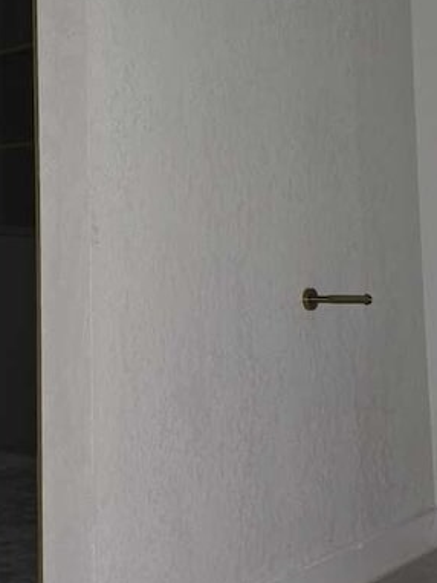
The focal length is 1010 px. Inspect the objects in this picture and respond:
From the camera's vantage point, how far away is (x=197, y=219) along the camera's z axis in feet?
6.10

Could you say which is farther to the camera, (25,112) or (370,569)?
(370,569)

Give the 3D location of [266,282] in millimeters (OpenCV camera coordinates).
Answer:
(96, -20, 2061)

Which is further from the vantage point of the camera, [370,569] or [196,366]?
[370,569]

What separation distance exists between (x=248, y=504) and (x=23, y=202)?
2.42ft

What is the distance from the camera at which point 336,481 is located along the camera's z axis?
7.50ft

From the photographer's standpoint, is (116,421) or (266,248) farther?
(266,248)

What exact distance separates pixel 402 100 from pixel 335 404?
0.85m

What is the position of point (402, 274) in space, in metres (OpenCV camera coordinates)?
(0.46, -0.04, 2.60)

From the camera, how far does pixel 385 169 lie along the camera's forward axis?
2537 mm

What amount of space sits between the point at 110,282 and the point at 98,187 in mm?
157

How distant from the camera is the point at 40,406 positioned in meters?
1.71

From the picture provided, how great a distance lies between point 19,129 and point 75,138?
434mm

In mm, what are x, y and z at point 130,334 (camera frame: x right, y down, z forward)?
(-148, 71, 1693)

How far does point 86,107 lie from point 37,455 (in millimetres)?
608

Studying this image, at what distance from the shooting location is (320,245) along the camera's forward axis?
7.39ft

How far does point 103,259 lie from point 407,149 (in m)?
1.26

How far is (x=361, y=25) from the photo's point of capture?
2446 mm

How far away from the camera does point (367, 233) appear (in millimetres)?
2448

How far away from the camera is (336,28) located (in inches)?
92.3

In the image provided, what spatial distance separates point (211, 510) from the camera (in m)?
1.89

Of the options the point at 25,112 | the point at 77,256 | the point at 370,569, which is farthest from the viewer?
the point at 370,569

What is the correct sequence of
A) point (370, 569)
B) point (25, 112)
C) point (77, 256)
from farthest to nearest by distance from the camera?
point (370, 569), point (25, 112), point (77, 256)
